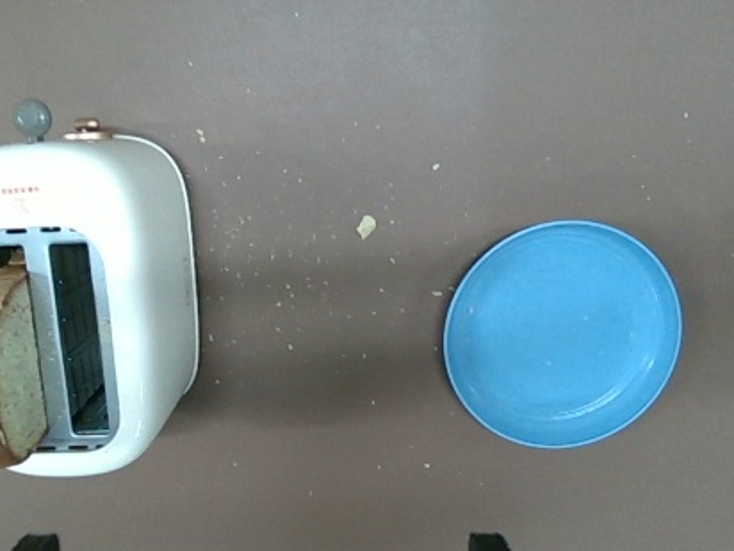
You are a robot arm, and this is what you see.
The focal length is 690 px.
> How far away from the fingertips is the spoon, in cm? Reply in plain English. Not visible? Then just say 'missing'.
missing
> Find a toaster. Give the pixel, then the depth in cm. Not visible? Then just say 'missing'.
(x=75, y=307), 47.5 cm
